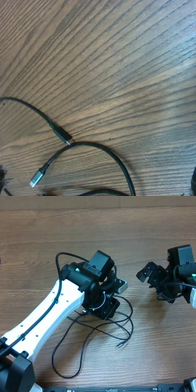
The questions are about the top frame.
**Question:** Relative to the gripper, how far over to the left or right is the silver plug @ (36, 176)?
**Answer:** 9.8 cm to the left.

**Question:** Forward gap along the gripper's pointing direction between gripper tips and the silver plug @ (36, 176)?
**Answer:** The silver plug @ (36, 176) is 14.4 cm ahead.

